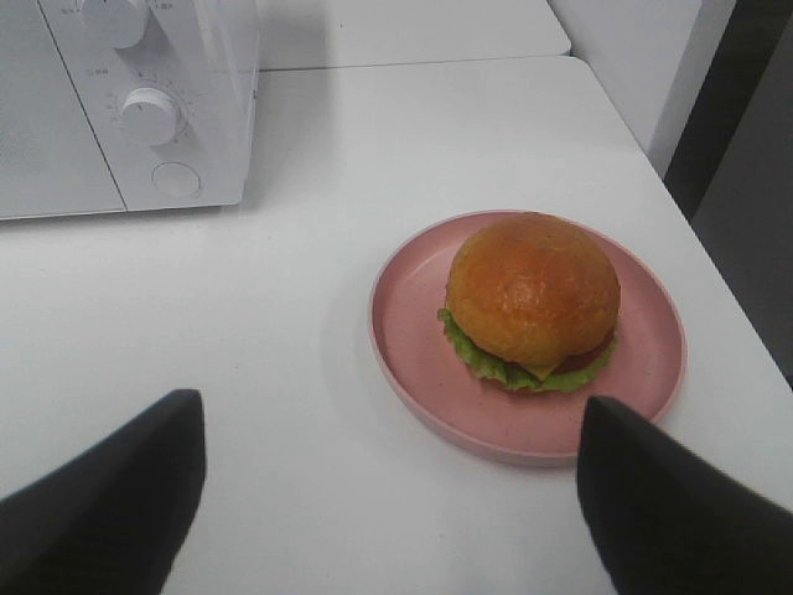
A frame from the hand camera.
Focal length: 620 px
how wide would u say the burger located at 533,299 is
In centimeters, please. ~9.3 cm
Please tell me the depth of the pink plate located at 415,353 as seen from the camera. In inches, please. ~15.9 in
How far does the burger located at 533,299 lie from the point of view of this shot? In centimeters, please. ~32.0 cm
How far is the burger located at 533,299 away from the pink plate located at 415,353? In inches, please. ~4.3 in
